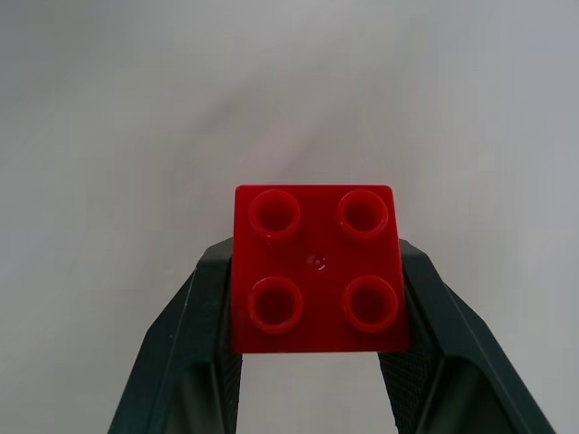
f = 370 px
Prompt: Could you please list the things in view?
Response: A red toy block, dark gripper fingers and a pale grey surface

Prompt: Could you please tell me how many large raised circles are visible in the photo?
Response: Four

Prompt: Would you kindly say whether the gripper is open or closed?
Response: Closed around an object

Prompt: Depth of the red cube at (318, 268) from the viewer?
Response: It's roughly 2.7 inches from the lens.

